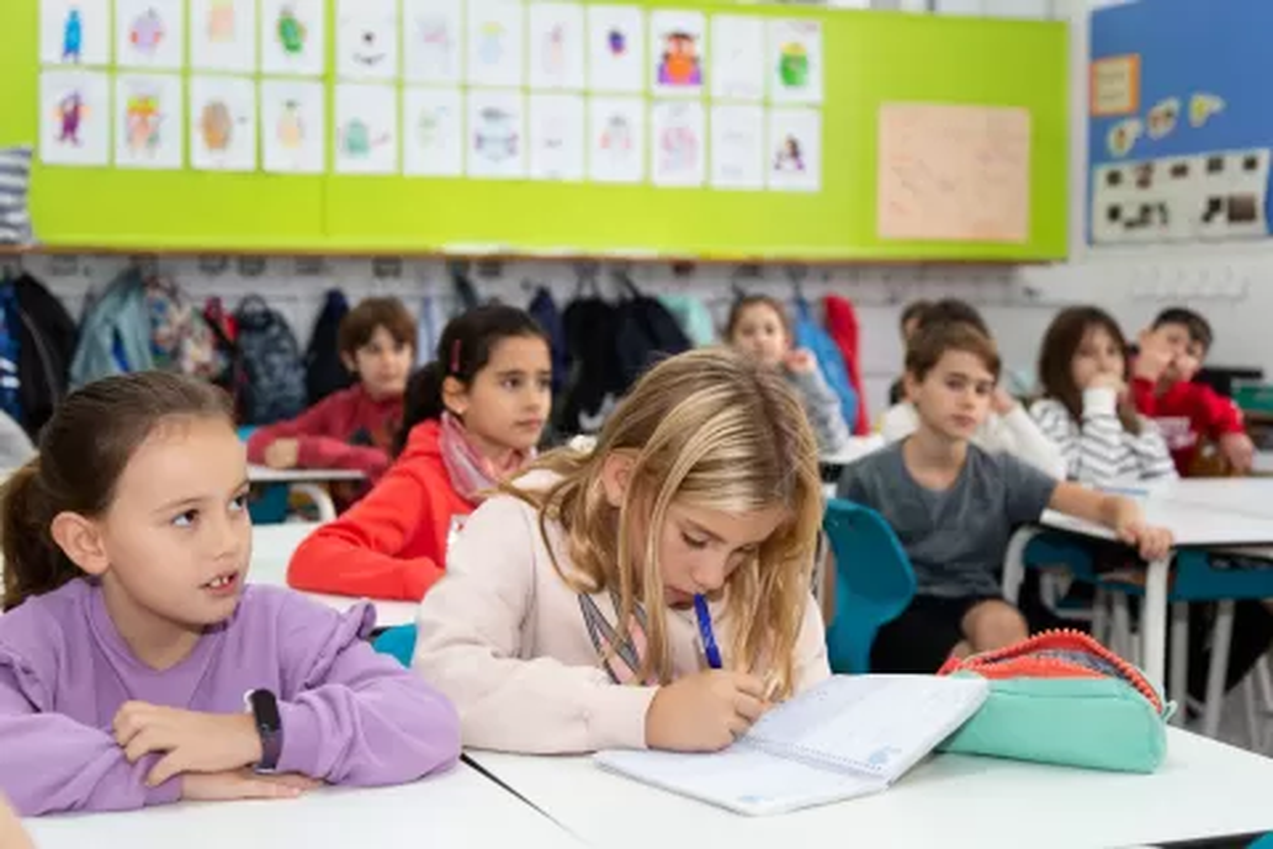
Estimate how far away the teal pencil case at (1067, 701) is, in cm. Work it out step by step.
Endpoints: (939, 671), (1161, 696)
Physical size ≈ 21.6 cm
Size in the image = √((1161 − 939)² + (696 − 671)²) = 223 px
Focal length ≈ 1760 px
Depth = focal length × physical size / size in the image = 1760 × 21.6 / 223 = 170.5 cm
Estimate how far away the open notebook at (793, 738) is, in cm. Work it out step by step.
Endpoints: (660, 787), (988, 681)
Physical size ≈ 33.0 cm
Size in the image = √((988 − 660)² + (787 − 681)²) = 345 px
Depth = focal length × physical size / size in the image = 1760 × 33.0 / 345 = 168.3 cm
